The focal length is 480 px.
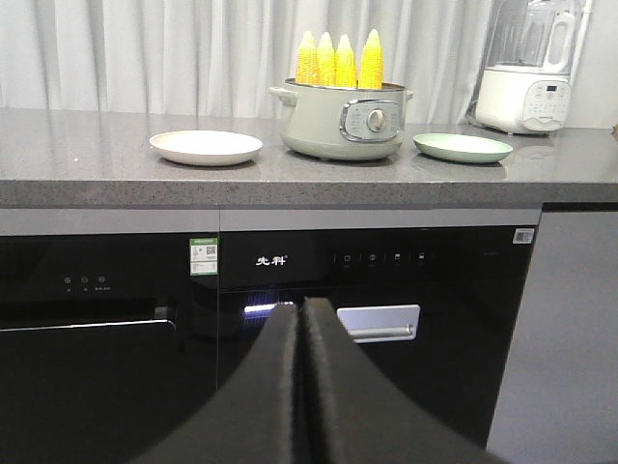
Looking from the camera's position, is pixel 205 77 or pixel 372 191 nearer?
pixel 372 191

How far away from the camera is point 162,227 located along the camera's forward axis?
0.747 metres

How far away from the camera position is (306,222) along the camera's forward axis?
0.794m

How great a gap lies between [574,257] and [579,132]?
0.671 meters

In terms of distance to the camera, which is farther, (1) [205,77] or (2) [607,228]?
(1) [205,77]

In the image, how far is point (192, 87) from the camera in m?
1.292

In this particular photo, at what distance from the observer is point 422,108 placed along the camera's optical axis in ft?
4.738

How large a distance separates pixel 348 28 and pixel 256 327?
880 millimetres

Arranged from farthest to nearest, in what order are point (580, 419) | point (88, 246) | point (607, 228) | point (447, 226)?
point (580, 419), point (607, 228), point (447, 226), point (88, 246)

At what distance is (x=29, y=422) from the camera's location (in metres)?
0.804

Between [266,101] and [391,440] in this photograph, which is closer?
[391,440]

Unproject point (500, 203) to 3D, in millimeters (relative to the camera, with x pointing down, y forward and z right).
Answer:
(-16, 852, 362)

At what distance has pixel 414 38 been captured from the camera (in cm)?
136.7

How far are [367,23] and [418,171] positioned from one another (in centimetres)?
62.6

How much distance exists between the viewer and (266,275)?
814 millimetres

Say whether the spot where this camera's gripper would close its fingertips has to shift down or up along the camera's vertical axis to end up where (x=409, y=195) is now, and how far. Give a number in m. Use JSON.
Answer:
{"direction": "up", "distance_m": 0.058}

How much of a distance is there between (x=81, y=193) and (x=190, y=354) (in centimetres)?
33.0

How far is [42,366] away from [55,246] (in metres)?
0.210

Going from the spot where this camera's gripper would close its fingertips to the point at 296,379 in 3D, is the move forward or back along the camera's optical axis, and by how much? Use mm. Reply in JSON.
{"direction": "back", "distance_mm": 23}

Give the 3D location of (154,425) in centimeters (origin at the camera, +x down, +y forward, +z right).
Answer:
(38.2, 86.4, -25.5)

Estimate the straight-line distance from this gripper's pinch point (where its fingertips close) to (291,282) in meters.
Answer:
0.714

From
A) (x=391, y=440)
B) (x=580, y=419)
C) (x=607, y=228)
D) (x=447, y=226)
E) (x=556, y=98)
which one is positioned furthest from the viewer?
(x=556, y=98)

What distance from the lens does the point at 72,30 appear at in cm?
118.5

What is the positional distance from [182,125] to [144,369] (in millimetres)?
577

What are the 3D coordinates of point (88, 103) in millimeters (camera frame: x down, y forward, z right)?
(-284, 1258, -544)

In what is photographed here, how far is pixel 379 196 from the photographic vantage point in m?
0.792

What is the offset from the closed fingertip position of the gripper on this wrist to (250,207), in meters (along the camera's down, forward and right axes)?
(-0.038, 0.642, -0.074)
